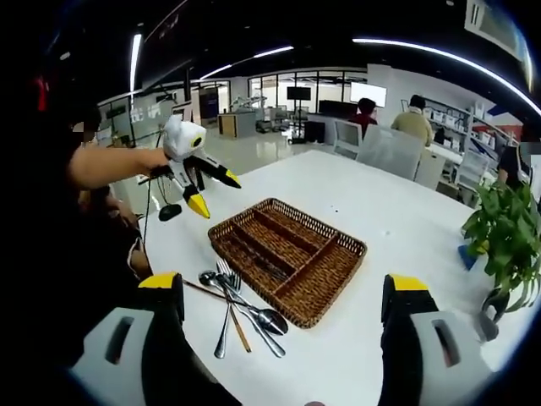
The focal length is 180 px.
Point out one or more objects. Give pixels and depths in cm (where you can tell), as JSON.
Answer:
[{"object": "potted plant", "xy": [507, 228]}, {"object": "tray", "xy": [287, 254], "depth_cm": 44.6}]

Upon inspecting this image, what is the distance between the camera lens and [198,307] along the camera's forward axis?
0.993 feet

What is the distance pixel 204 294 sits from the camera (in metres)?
0.333

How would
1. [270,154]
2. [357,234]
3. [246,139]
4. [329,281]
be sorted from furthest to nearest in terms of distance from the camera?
[246,139] → [270,154] → [357,234] → [329,281]

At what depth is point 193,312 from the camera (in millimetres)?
289

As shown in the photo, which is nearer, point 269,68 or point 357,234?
point 357,234

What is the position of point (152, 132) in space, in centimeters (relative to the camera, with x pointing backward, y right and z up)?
(-479.9, -457.5, 228.7)

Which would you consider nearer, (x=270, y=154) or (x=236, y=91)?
(x=270, y=154)

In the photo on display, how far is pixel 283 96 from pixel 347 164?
5.792 meters

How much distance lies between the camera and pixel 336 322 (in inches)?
11.08

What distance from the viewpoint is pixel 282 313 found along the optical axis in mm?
299

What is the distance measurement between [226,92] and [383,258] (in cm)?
706.6

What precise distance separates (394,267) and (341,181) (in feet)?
1.698

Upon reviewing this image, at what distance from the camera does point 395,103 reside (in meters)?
3.900

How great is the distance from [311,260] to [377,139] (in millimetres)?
1063

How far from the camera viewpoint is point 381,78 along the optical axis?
3811 millimetres

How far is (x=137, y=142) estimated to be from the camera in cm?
452.2

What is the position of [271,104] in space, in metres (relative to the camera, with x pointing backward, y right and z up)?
(-5.948, -0.357, 3.406)
